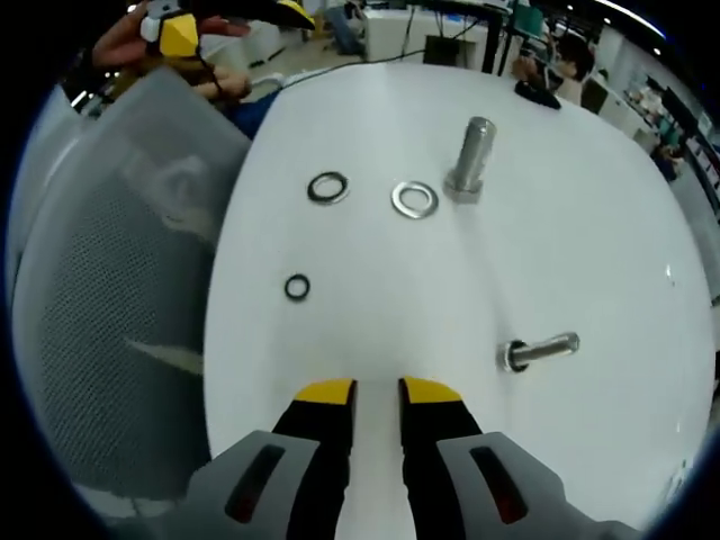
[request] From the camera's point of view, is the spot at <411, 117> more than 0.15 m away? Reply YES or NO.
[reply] YES
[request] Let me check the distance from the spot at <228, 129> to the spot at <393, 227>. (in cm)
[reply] 22.2
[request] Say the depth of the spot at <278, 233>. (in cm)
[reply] 16.9
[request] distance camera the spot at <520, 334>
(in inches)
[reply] 5.1
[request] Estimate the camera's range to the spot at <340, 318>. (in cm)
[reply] 14.1
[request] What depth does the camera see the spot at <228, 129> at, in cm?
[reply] 19.9
